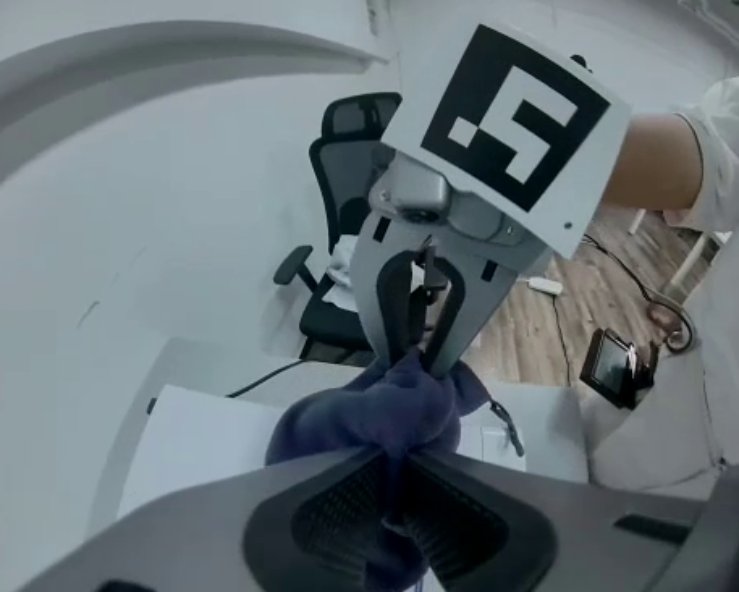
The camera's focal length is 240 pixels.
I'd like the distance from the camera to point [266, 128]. 36.2 inches
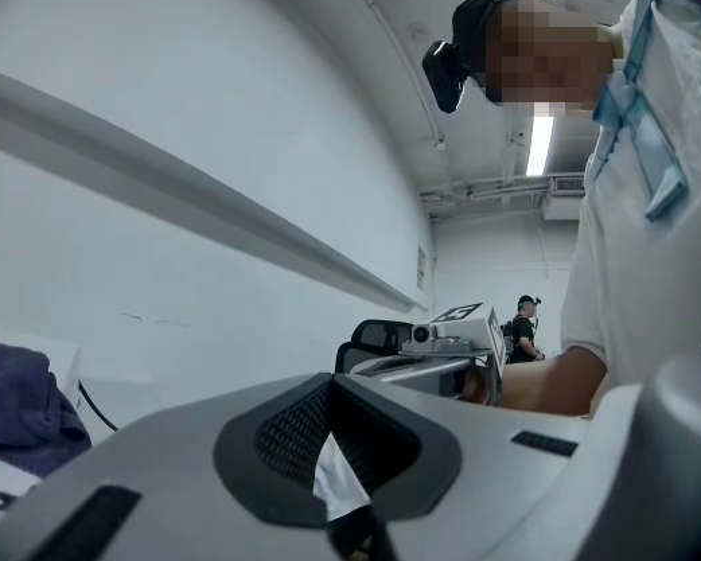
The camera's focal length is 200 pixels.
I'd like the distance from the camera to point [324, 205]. 39.4 inches
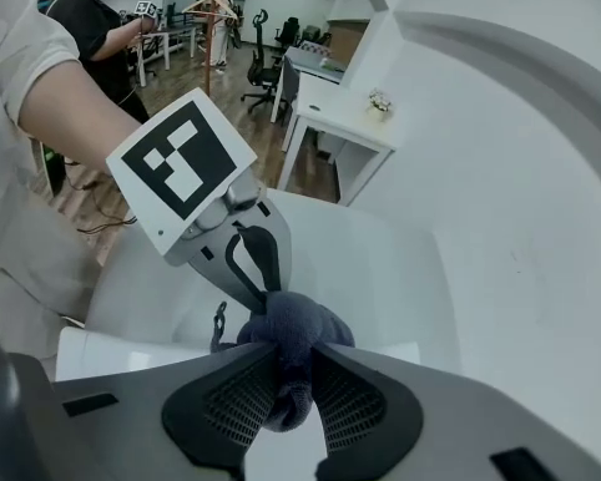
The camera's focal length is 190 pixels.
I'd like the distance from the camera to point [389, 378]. 2.3 inches
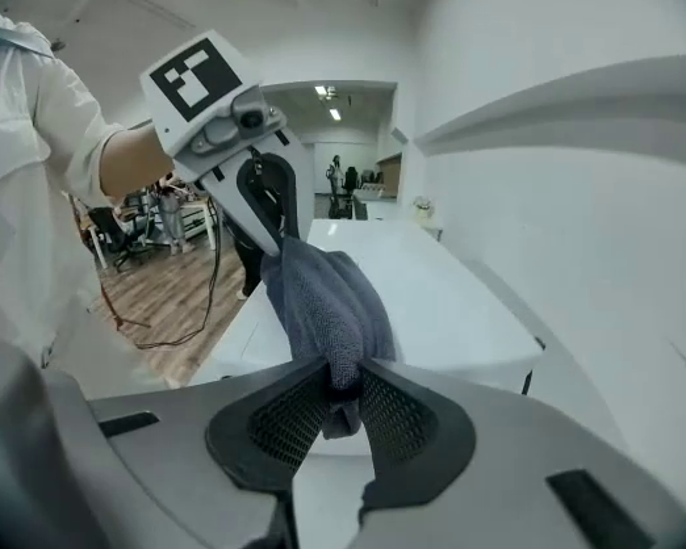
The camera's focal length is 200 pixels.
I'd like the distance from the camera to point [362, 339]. 4.7 inches
